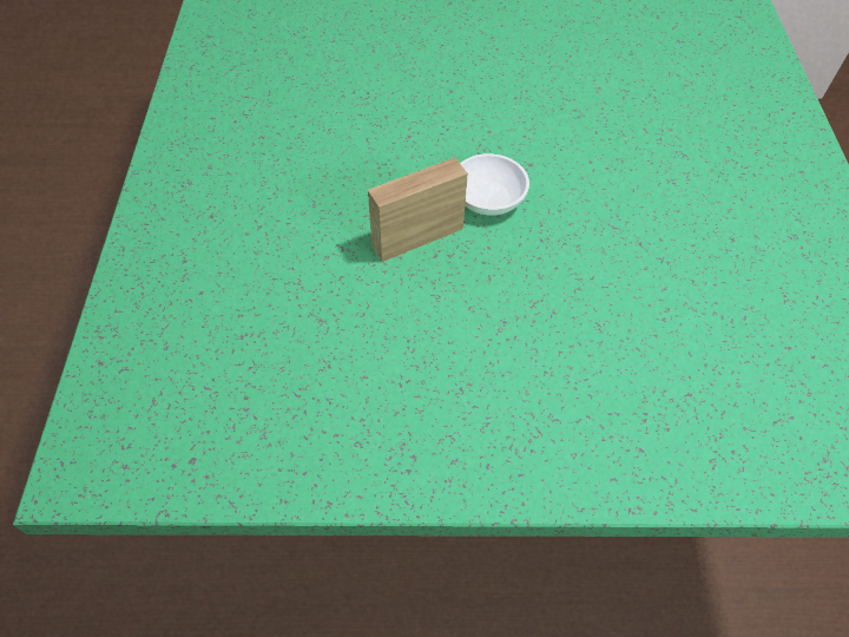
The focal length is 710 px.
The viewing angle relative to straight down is 34 deg.
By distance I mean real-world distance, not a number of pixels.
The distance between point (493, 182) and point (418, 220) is 5.3in.
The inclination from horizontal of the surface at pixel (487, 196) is 0 deg.
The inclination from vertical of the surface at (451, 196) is 0 deg.
